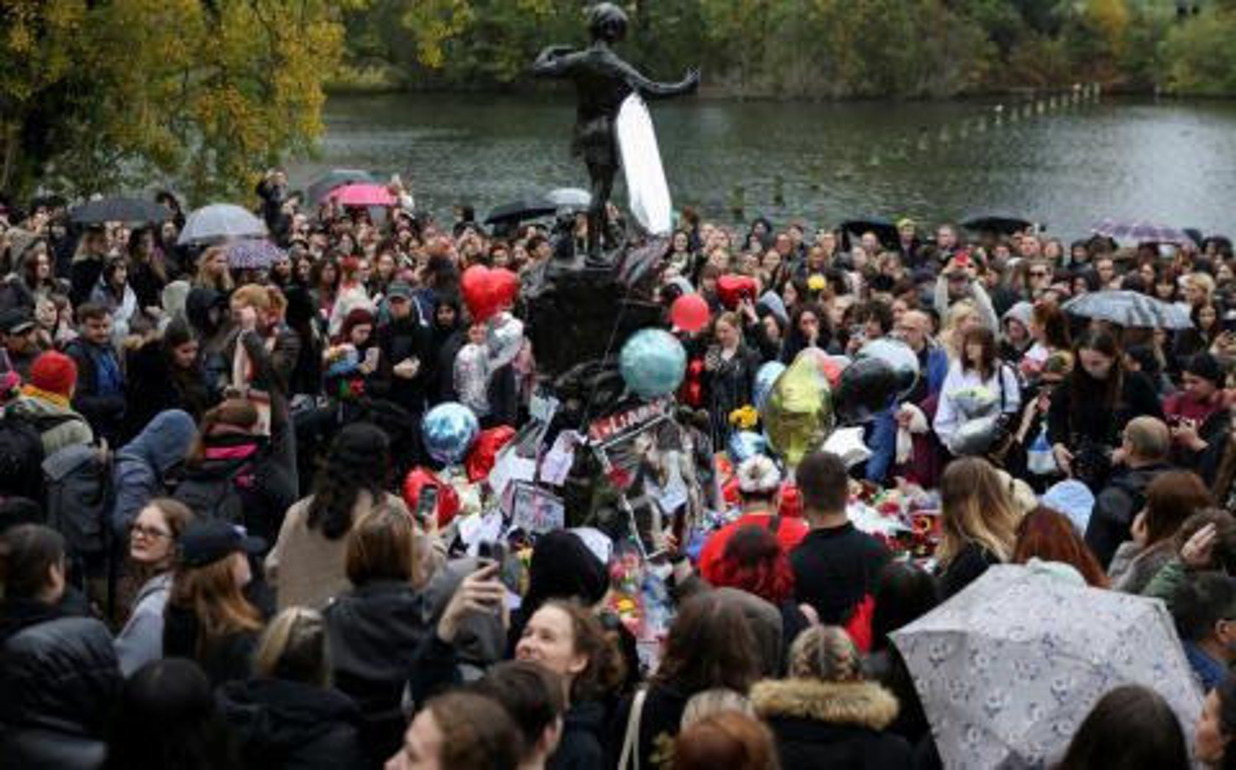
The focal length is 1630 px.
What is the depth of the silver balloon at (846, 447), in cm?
975.0
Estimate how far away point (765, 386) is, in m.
10.88
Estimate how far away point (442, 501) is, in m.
8.85
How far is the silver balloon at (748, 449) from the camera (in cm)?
1011.7
